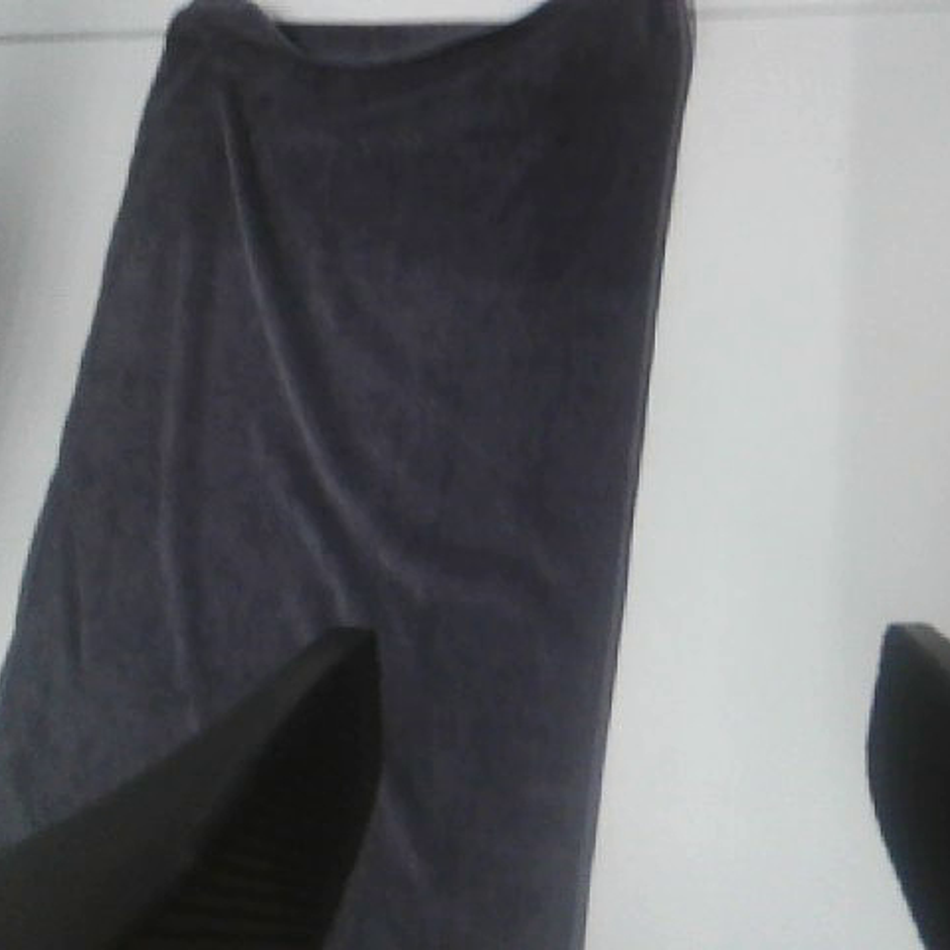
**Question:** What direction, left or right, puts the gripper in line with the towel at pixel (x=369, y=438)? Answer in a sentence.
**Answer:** Compared with the jaws, the towel at pixel (x=369, y=438) is off to the left.

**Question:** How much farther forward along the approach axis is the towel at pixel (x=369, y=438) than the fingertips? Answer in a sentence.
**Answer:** The approach depth from the fingertips to the towel at pixel (x=369, y=438) is about 366 millimetres.

